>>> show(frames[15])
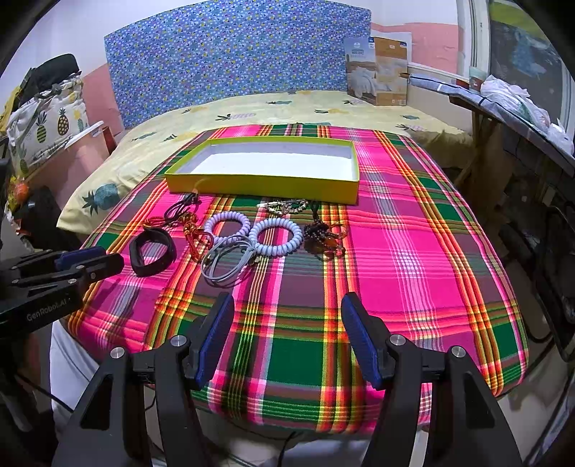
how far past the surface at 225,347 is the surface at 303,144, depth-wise From the camera, the surface at 303,144 is more distant than the surface at 225,347 by 21.9cm.
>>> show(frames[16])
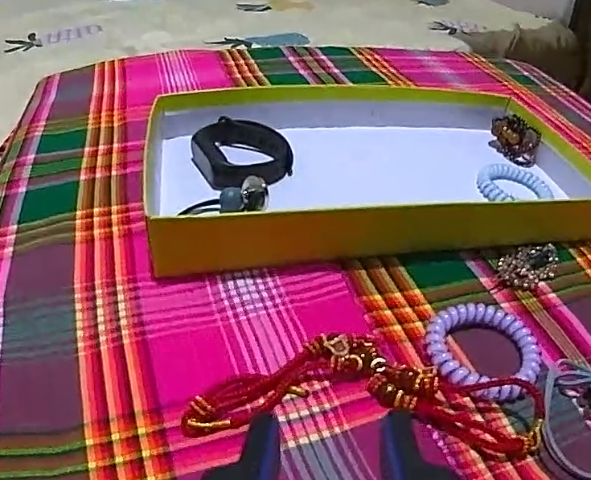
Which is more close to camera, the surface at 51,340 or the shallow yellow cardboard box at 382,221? Weighing the surface at 51,340 against the shallow yellow cardboard box at 382,221 for camera distance, the nearer is the surface at 51,340.
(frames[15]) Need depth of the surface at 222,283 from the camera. Seen from the camera, the surface at 222,283 lies at a depth of 18.7cm.
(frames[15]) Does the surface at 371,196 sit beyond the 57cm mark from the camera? no
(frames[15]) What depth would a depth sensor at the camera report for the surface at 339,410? From the lens, the surface at 339,410 is about 11.0cm away.
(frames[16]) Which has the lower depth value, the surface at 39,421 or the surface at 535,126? For the surface at 39,421 versus the surface at 535,126, closer to the camera is the surface at 39,421.
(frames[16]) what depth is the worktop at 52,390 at From the lens, the worktop at 52,390 is about 17.1cm away.
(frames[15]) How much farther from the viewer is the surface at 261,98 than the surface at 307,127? The depth of the surface at 261,98 exceeds that of the surface at 307,127 by 73.7cm.
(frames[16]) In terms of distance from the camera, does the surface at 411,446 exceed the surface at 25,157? no
